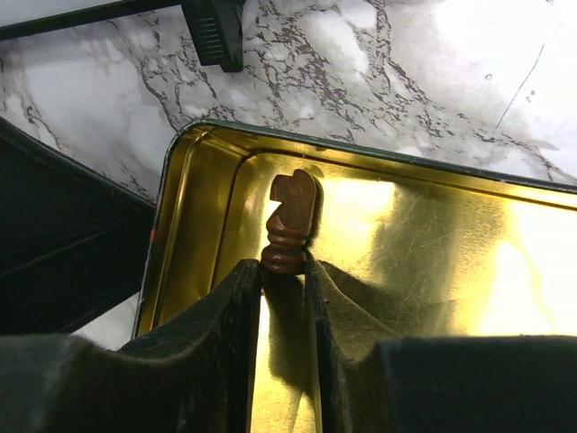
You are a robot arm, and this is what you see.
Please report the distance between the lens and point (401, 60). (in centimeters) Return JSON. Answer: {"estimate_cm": 14.8}
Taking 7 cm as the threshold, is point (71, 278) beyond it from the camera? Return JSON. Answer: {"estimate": true}
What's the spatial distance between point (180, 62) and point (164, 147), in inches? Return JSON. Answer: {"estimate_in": 1.5}
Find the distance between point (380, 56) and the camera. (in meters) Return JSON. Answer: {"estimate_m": 0.150}
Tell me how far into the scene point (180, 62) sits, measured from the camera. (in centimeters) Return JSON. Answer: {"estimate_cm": 17.5}
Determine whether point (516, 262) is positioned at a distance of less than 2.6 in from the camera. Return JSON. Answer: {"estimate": false}
